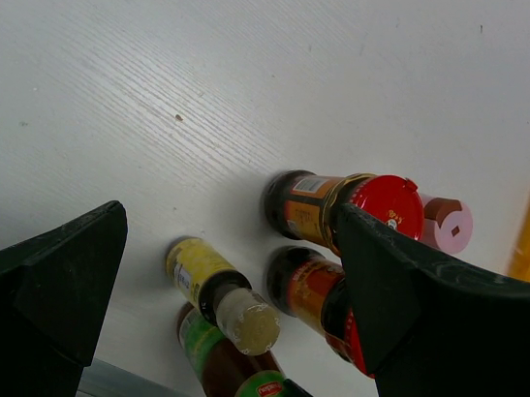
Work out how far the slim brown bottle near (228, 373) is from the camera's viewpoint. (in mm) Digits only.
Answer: 223
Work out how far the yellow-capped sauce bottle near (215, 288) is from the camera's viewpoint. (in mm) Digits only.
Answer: 235
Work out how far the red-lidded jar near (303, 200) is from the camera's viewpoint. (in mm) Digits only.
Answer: 302
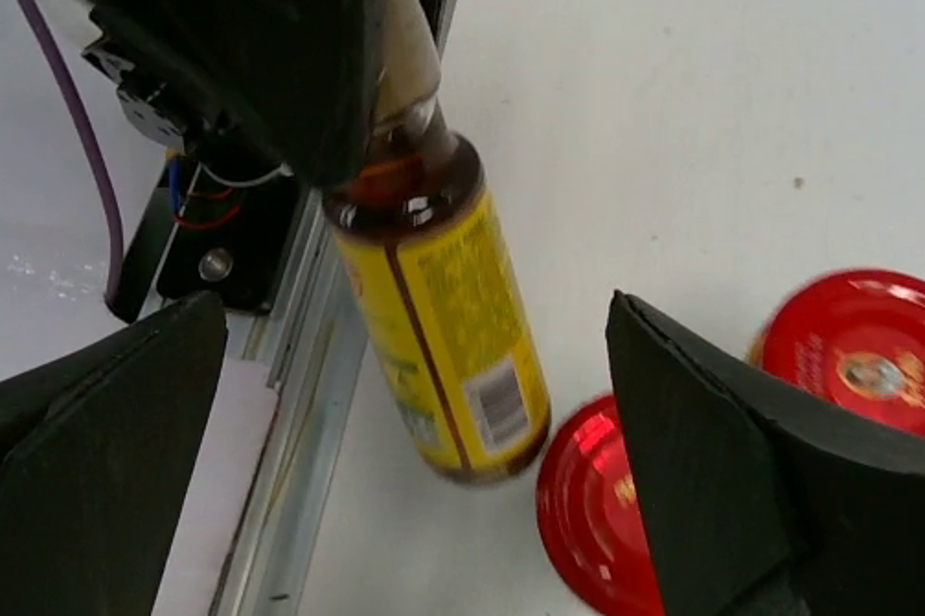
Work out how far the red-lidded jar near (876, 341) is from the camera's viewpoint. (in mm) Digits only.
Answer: 203
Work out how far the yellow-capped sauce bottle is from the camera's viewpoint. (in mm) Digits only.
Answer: 146
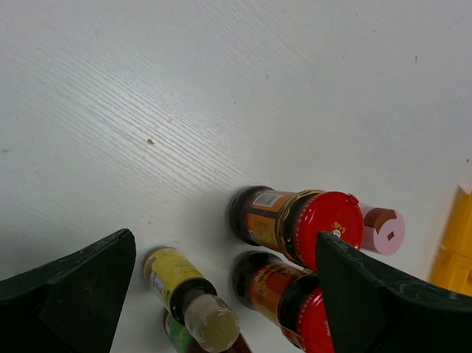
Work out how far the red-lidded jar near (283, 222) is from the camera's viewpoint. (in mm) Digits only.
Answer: 262
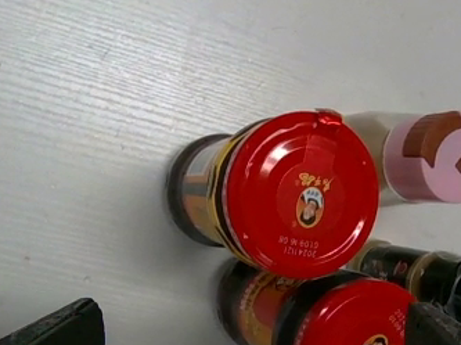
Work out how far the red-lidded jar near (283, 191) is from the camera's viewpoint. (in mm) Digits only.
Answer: 207
